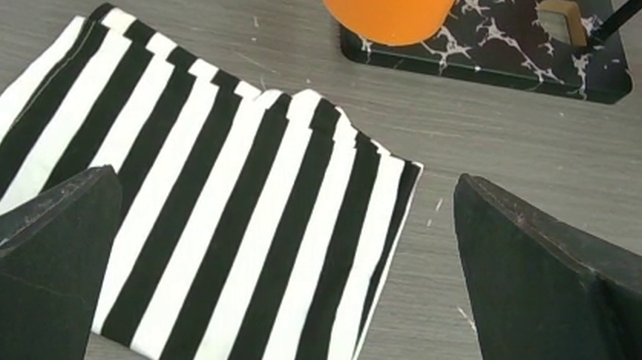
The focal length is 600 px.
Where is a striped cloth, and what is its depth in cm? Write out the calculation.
Pixel: (265, 210)
Edge pixels: (110, 337), (222, 72)
Span in the image = sqrt((222 - 110)**2 + (337 - 72)**2) = 288 px
Real span ~ 20.1 cm
Depth = focal length * real span / span in the image = 600 * 20.1 / 288 = 41.9 cm
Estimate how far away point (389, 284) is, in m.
0.412
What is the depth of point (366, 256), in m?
0.406
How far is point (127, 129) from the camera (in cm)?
41.5
